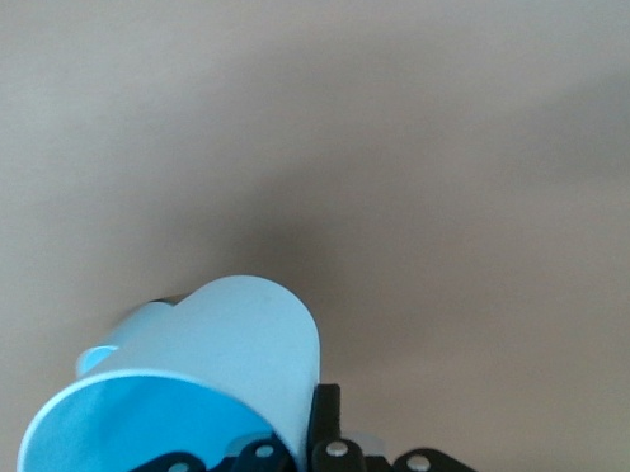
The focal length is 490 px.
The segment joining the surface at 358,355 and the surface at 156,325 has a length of thirty-five centimetres.
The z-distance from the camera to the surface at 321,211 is forty-one centimetres.
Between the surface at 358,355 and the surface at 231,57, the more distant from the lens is the surface at 358,355.
